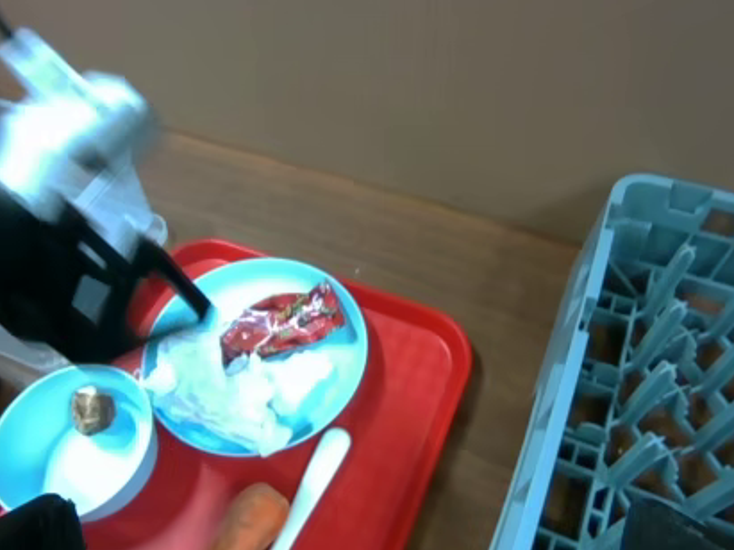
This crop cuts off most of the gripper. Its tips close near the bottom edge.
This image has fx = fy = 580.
From the fingertips, the distance to the pale blue bowl located at x=243, y=281 comes to 443 mm.
You point straight at the carrot after moving 66 mm left and 214 mm down.
The red tray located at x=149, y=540 is located 370 mm from the end effector's fingertips.
From the hand's current position, the red wrapper is to the left.
